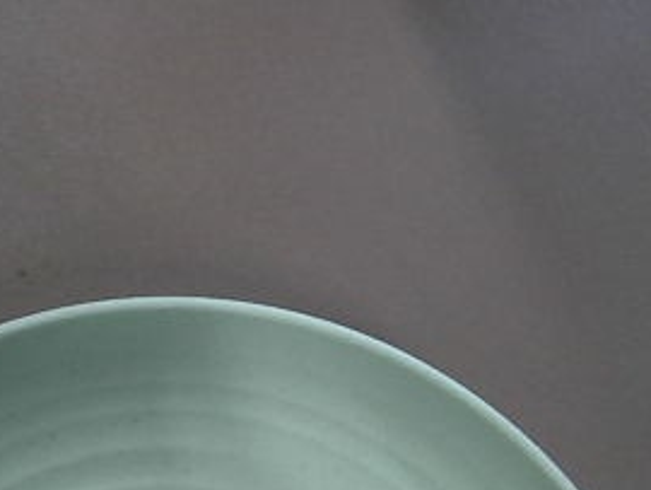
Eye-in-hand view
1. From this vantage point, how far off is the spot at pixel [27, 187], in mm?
About 274 mm
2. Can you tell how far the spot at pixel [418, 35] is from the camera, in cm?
About 30.7 cm
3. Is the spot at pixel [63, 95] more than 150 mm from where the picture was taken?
Yep
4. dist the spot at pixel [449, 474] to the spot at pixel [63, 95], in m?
About 0.134 m
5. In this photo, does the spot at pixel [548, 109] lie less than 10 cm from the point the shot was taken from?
Nope
